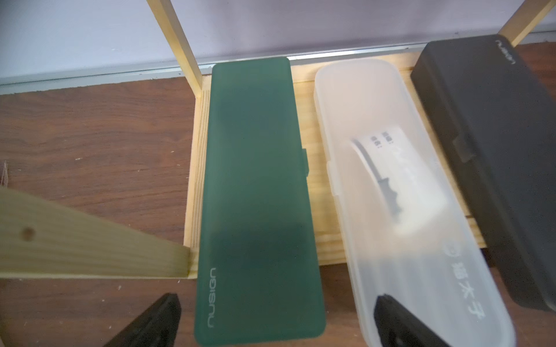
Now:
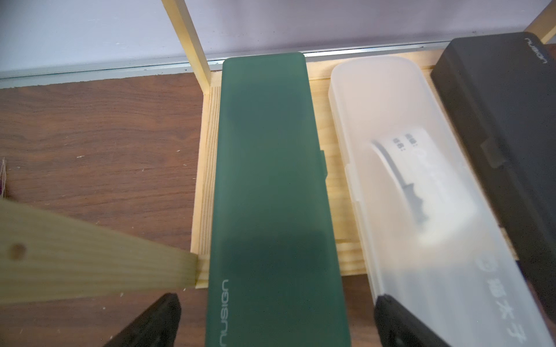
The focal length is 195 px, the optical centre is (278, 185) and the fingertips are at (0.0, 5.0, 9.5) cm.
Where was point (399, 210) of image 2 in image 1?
[375, 203]
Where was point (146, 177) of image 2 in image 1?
[142, 177]
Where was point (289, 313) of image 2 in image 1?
[270, 297]
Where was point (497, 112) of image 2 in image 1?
[466, 111]
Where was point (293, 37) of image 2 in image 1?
[282, 41]
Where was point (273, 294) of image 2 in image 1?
[256, 280]
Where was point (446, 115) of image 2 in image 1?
[422, 114]
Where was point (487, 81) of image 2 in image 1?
[458, 81]
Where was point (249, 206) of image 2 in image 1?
[236, 202]
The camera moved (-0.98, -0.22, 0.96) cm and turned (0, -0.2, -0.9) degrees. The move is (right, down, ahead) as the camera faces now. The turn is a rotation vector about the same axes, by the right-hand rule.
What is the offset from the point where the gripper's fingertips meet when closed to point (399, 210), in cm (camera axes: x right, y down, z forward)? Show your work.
Match in image 1: (375, 203)
Lens distortion: small
Corrected for the turn = (375, 203) rotated by (0, 0.2, 0.9) degrees = (376, 205)
Shift in x = 376 − 399 = -23 px
Pixels from centre = 376 − 278 = 98 px
Depth = (focal length × move right − pixels from centre × move ahead) ÷ shift = (195 × (-0.98) − 98 × 0.96) ÷ (-23) = (-191.1 − 94.08) ÷ (-23) = -285.18 ÷ (-23) = 12.4 cm
Right of the camera = (x − centre x) × depth ÷ focal length = (399 − 278) × 12.4 ÷ 195 = 7.7 cm
Down from the camera = (y − centre y) × depth ÷ focal length = (210 − 185) × 12.4 ÷ 195 = 1.6 cm
Offset = (right, down, depth) − fingertips = (7.7, 1.6, 12.4) − (0.0, 5.0, 9.5) = (7.7, -3.4, 2.9) cm
Is that point where the fingertips would close? no
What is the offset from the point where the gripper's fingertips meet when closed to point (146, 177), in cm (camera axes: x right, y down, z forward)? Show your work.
Match in image 1: (142, 177)
Lens distortion: small
Corrected for the turn = (142, 177) rotated by (0, 0.2, 0.9) degrees = (143, 175)
Shift in x = 143 − 146 = -3 px, too small to triangulate
Estimated depth ≈ 18.3 cm
Right of the camera = (x − centre x) × depth ÷ focal length = (146 − 278) × 18.3 ÷ 195 = -12.4 cm
Down from the camera = (y − centre y) × depth ÷ focal length = (177 − 185) × 18.3 ÷ 195 = -0.8 cm
Offset = (right, down, depth) − fingertips = (-12.4, -0.8, 18.3) − (0.0, 5.0, 9.5) = (-12.4, -5.8, 8.8) cm
Is that point where the fingertips would close? no
